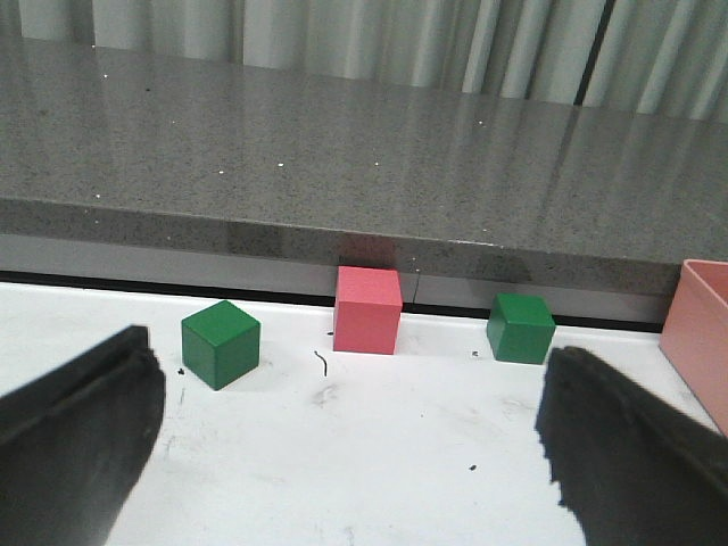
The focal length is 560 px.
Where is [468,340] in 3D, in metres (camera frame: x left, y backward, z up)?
(-0.107, -0.580, -0.096)

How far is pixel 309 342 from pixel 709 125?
100.1cm

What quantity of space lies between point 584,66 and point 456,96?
0.894 ft

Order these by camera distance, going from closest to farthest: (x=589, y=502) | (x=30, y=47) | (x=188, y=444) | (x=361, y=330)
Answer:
(x=589, y=502), (x=188, y=444), (x=361, y=330), (x=30, y=47)

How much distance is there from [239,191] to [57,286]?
0.206 metres

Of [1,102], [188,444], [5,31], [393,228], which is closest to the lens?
[188,444]

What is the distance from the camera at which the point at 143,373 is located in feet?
0.309

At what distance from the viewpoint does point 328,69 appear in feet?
3.630

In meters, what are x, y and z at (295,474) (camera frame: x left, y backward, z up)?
(0.052, -0.416, -0.168)

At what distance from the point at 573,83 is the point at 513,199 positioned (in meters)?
0.583

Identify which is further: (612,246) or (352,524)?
(612,246)

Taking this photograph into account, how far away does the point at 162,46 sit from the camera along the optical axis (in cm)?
108.0

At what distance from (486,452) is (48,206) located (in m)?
0.454

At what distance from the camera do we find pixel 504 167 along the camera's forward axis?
2.500 ft

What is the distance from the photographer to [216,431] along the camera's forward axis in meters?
0.440

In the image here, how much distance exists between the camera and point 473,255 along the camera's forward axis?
571mm

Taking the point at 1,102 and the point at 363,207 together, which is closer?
the point at 363,207

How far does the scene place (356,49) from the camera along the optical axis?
3.487ft

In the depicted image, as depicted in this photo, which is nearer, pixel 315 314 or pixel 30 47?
pixel 315 314

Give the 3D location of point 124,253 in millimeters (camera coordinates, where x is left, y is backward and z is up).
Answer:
(242, -564, -5)

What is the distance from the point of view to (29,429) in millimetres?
69

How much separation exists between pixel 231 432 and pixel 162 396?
36.6 cm

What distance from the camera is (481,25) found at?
1.059 metres
